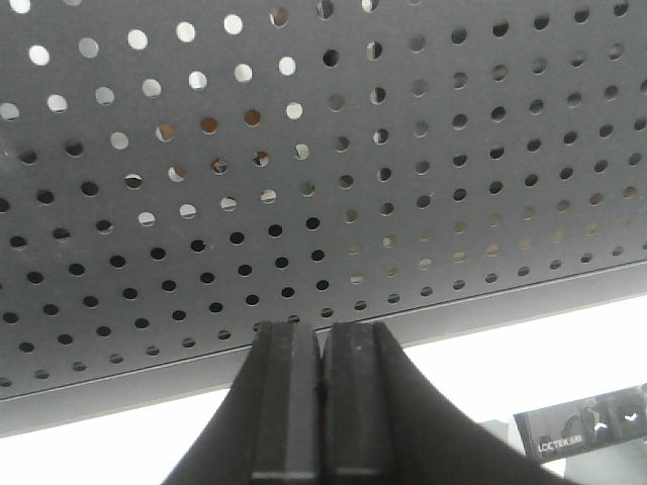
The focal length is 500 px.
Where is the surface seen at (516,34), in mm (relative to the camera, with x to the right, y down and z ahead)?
(72, -72, 189)

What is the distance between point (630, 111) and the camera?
21.2 centimetres

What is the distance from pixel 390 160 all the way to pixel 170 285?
10.8cm

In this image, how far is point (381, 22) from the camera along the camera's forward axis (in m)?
0.179

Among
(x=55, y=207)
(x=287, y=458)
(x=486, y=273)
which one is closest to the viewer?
(x=287, y=458)

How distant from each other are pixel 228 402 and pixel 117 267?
0.462 ft

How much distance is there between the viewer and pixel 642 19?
7.66 inches

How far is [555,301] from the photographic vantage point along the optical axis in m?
0.257

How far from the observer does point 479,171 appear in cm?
21.2

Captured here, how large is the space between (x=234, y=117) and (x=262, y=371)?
117 mm

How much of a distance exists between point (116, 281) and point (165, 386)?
0.063 metres

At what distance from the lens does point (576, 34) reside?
193 millimetres

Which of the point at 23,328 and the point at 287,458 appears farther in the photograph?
the point at 23,328

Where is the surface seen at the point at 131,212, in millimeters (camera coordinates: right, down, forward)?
(-74, -5, 195)

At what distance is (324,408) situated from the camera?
85 mm

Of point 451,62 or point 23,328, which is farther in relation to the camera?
point 23,328

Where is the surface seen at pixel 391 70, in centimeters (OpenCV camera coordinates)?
(2.6, -5.8, 18.7)

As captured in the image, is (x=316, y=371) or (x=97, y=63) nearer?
(x=316, y=371)

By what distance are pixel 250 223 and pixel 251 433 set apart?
0.446 ft

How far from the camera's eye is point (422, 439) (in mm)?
69

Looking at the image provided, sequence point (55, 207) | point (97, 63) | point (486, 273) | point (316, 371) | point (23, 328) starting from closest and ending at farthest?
point (316, 371) → point (97, 63) → point (55, 207) → point (23, 328) → point (486, 273)

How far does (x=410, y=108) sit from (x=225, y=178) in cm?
7.7

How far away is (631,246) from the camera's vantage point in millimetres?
249
